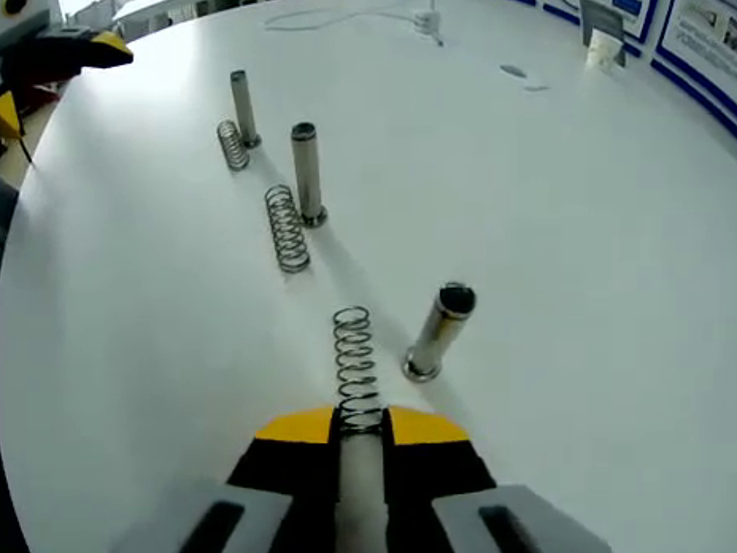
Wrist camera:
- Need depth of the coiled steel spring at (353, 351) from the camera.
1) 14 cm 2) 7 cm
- 1)
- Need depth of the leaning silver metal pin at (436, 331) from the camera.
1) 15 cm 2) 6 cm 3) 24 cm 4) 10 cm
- 4)
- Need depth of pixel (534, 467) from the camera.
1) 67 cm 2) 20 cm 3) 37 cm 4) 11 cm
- 4)
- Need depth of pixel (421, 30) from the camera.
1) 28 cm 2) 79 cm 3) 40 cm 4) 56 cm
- 3)
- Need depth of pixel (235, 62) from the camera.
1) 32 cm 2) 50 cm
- 1)
